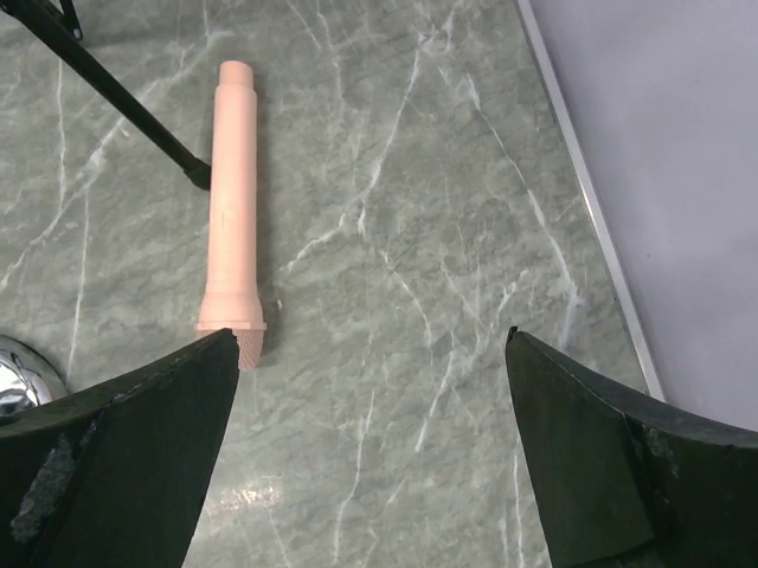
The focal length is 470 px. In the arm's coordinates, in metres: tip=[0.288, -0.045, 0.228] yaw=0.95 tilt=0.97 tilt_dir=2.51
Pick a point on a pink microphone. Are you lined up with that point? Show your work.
Pink microphone: at (230, 304)
Where the gripper would land if it went straight down: (376, 332)
Gap right in the image ≈ -0.101 m
Gap up in the image ≈ 0.019 m
Image right, in the arm's axes = (cos(yaw), sin(yaw)) = (cos(0.95), sin(0.95)) = (0.582, 0.813)
Image up, in the arm's axes = (-sin(yaw), cos(yaw)) = (-0.813, 0.582)
Move = gap right * image right + gap up * image up = -0.101 * (0.582, 0.813) + 0.019 * (-0.813, 0.582) = (-0.074, -0.071) m
Target = tip + move = (0.288, -0.045) + (-0.074, -0.071) = (0.214, -0.116) m
Distance to move = sqrt((-0.074)^2 + (-0.071)^2) = 0.103 m
Lined up (within 0.02 m)? 0.103 >= 0.02, so no
